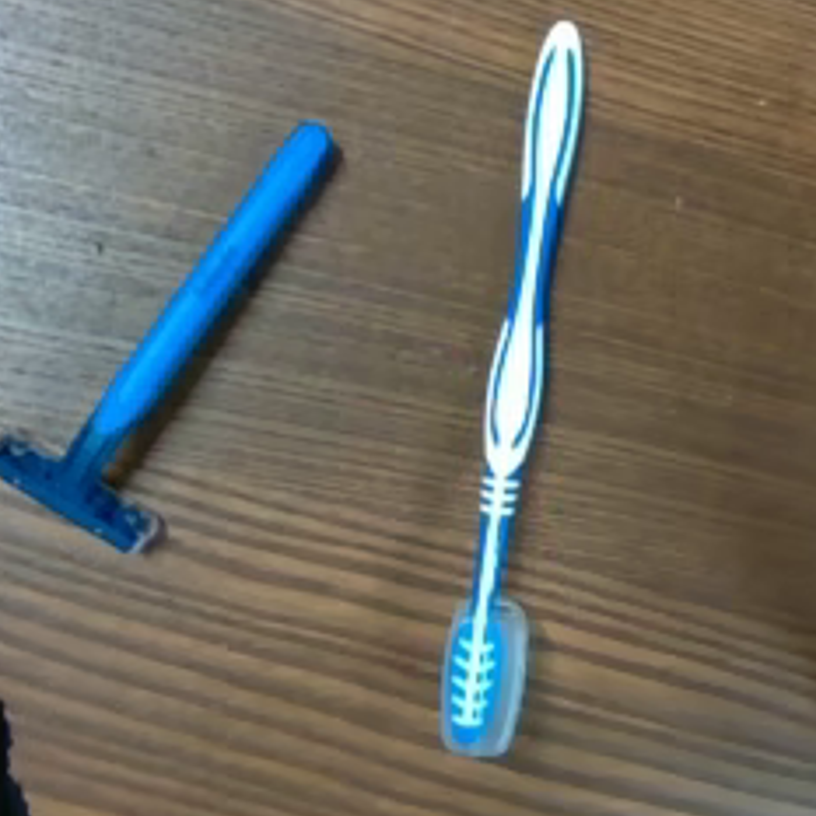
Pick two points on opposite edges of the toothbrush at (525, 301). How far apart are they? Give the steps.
Actual span ≈ 18.5 cm
Edge pixels: (475, 753), (556, 26)
Span in the image = √((556 - 475)² + (753 - 26)²) = 731 px
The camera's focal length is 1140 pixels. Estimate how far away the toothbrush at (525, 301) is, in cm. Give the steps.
Distance = focal length × actual span / span in the image = 1140 × 18.5 / 731 = 28.9 cm
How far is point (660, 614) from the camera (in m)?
0.304
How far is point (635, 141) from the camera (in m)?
0.308
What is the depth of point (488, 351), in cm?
29.7
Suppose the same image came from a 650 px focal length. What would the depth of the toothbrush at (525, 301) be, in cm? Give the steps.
Distance = focal length × actual span / span in the image = 650 × 18.5 / 731 = 16.5 cm
